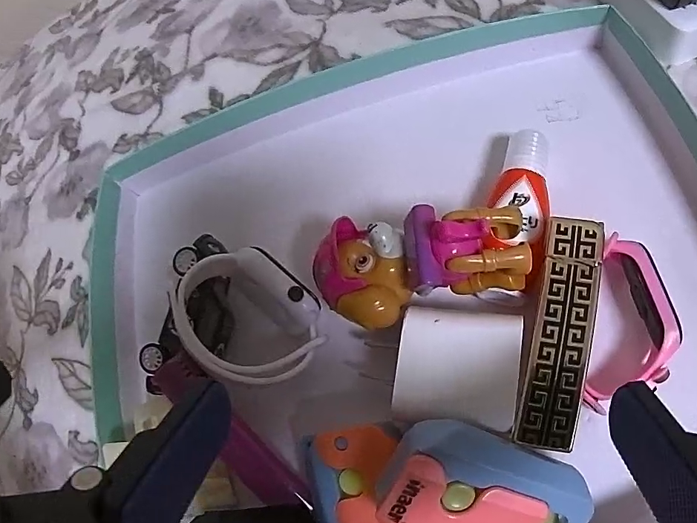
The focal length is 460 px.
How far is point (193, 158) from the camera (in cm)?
22.9
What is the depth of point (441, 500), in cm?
12.3
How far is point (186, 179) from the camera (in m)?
0.234
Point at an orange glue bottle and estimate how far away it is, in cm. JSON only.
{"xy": [519, 184], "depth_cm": 18.0}
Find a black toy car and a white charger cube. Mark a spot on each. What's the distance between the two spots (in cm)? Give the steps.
Black toy car: pixel (207, 311), depth ≈ 17.3 cm
White charger cube: pixel (456, 366), depth ≈ 15.1 cm
Difference across the image ≈ 10.0 cm
Depth difference = 17.3 − 15.1 = 2.2 cm
Straight-line distance = √(difference across the image² + depth difference²) = √(10.0² + 2.2²) = 10.2 cm
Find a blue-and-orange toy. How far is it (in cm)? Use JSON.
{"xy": [452, 511], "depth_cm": 12.5}
